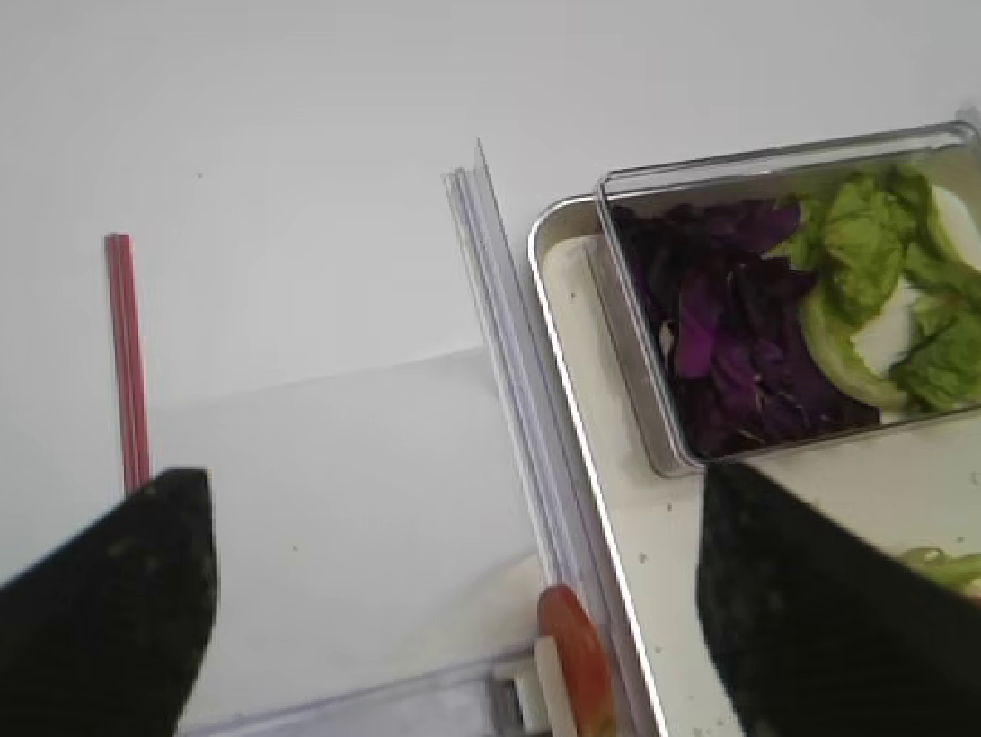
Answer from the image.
To centre the dark purple cabbage, which direction would be counterproductive to pan, right or left? Answer in JSON. -> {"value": "left"}
Which direction, left or right, would you tug the dark purple cabbage to get it farther from the middle of the image? Answer in JSON. -> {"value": "right"}
